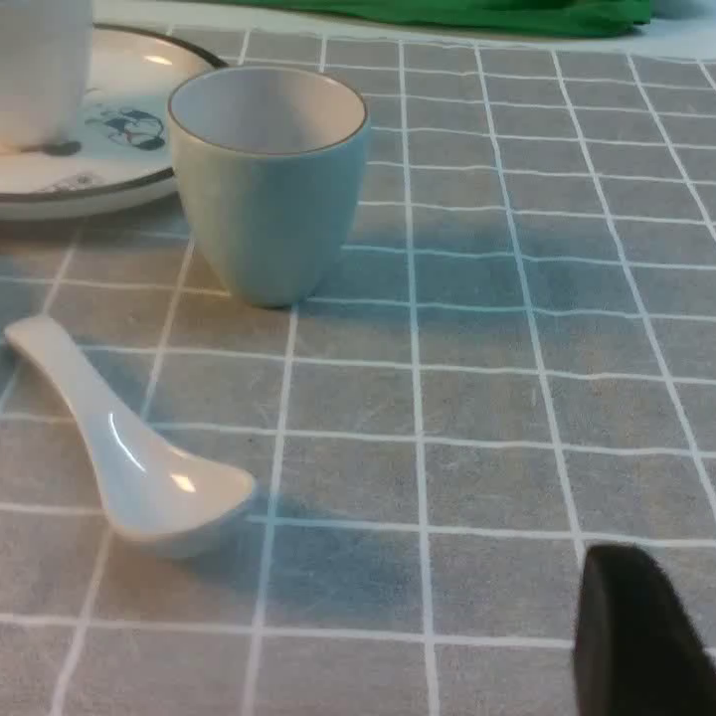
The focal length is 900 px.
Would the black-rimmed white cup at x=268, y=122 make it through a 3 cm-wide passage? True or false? false
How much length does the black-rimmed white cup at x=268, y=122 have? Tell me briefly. Along its longest axis, the black-rimmed white cup at x=268, y=122 measures 9 cm.
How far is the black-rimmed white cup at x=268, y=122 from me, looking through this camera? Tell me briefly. In camera coordinates, the black-rimmed white cup at x=268, y=122 has a depth of 36 cm.
